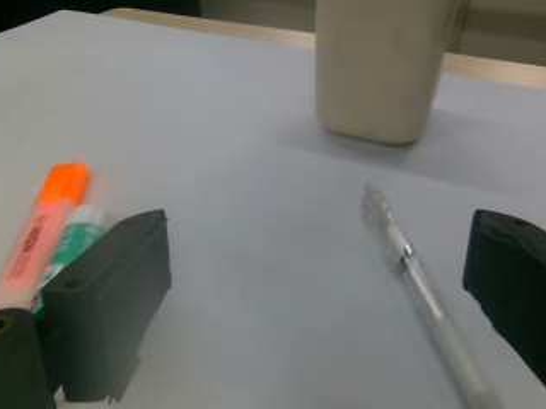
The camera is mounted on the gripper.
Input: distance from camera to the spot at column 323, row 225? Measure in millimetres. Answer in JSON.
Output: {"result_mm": 217}
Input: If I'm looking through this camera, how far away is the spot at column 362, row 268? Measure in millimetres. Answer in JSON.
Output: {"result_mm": 193}
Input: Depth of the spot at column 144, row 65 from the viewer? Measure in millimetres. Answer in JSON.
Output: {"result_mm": 404}
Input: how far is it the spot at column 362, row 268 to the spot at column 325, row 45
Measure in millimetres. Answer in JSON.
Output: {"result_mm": 143}
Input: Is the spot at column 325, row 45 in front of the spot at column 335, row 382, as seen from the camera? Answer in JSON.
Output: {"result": false}
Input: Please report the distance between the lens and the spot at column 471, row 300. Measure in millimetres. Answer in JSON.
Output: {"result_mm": 174}
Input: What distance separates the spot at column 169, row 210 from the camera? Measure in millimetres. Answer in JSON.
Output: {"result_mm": 235}
